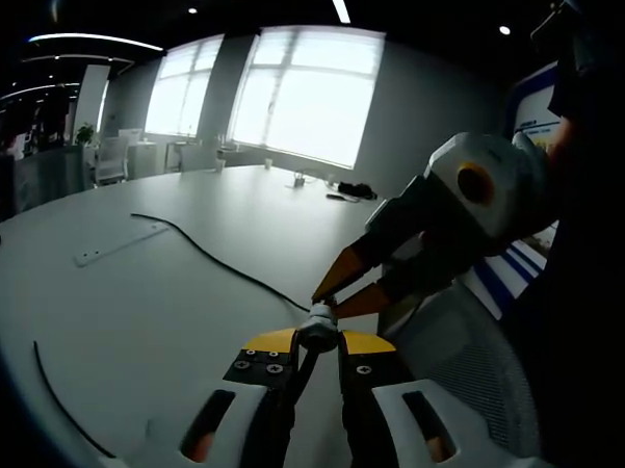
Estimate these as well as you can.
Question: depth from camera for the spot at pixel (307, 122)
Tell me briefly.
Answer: The spot at pixel (307, 122) lies at roughly 2571 mm from the camera.

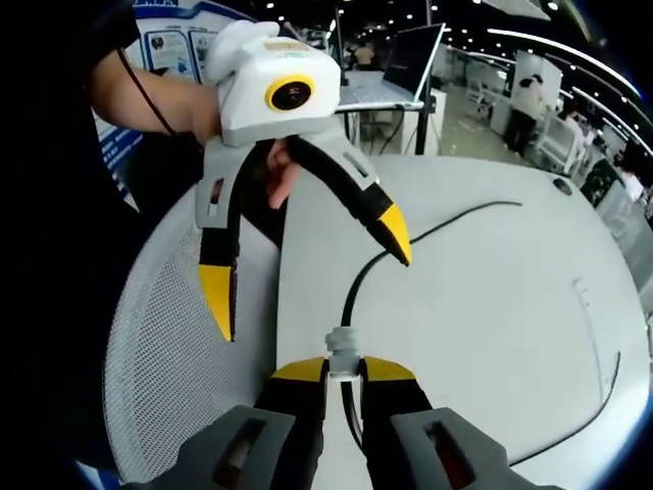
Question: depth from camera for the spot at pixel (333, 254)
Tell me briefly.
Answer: The spot at pixel (333, 254) lies at roughly 329 mm from the camera.

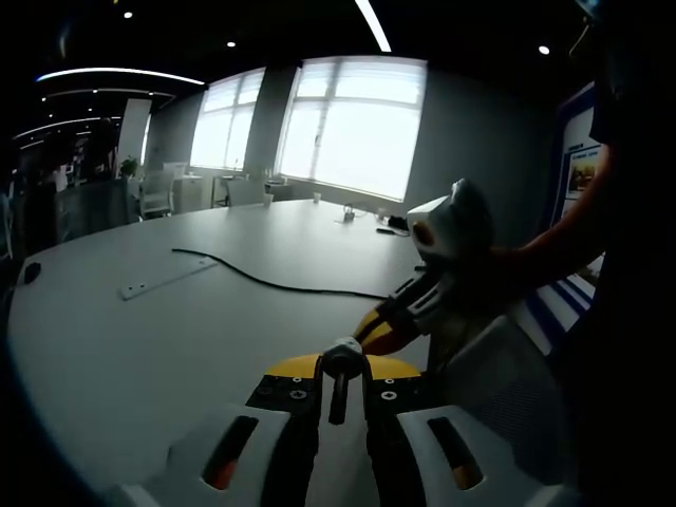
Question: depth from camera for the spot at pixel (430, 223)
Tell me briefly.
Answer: The spot at pixel (430, 223) lies at roughly 192 mm from the camera.

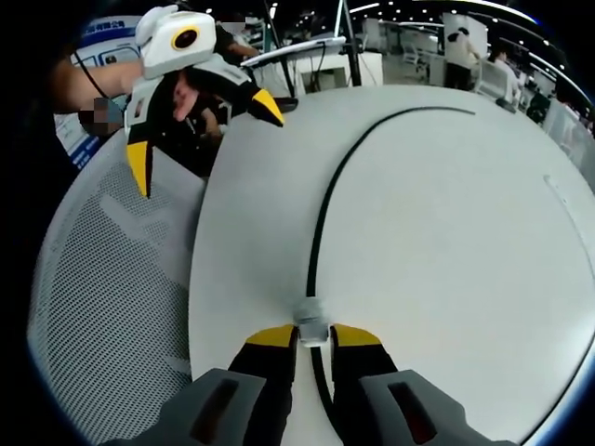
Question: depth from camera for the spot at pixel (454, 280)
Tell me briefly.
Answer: The spot at pixel (454, 280) lies at roughly 119 mm from the camera.

